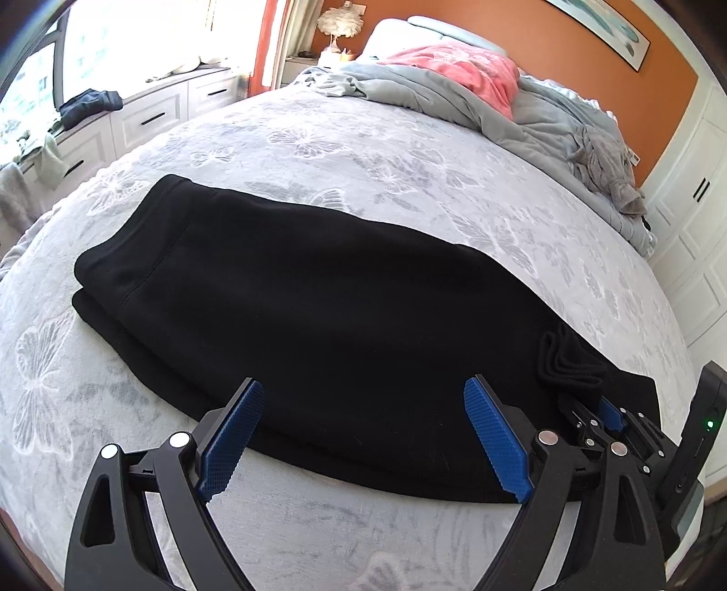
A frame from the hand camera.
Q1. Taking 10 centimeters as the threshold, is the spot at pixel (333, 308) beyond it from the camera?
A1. Yes

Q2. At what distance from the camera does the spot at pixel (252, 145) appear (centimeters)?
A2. I'd say 34.4 centimeters.

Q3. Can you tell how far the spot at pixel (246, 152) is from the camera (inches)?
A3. Looks like 13.0 inches.

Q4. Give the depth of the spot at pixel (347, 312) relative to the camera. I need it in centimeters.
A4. 20.4 centimeters from the camera.

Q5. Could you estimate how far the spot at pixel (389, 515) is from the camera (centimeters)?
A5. 14.1 centimeters.

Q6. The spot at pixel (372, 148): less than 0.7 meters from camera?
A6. Yes

